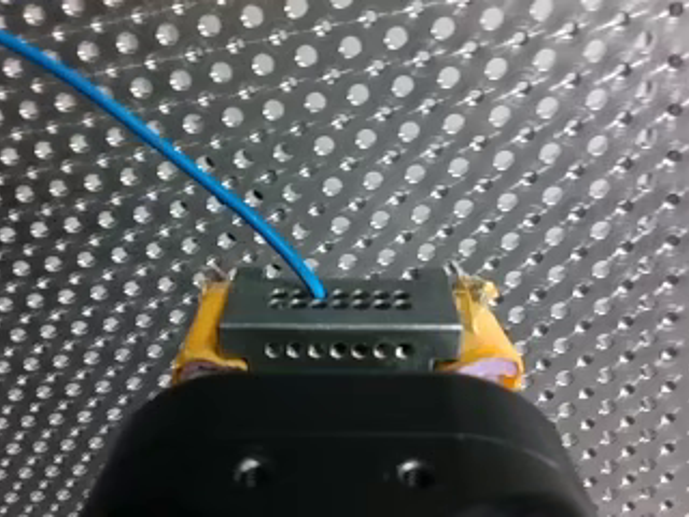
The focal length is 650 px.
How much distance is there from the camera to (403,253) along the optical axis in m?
0.329

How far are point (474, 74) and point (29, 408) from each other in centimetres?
32.5

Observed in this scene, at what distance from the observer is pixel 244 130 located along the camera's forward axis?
311 mm

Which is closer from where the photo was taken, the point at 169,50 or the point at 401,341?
the point at 401,341

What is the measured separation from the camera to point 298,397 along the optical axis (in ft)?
0.276

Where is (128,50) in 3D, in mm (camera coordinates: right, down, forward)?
(-99, -95, 301)

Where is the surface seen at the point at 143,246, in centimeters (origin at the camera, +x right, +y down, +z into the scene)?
(-10.6, -0.6, 34.2)

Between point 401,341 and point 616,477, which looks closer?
point 401,341

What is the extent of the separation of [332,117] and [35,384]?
0.803 feet

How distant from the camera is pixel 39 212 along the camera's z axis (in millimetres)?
340

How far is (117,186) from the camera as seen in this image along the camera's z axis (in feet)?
1.081

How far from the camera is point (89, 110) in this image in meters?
0.314

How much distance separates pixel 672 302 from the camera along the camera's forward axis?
33.1 cm

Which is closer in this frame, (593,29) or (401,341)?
(401,341)

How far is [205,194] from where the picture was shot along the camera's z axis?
327 millimetres

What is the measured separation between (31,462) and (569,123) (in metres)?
0.379

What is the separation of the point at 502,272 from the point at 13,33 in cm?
25.8
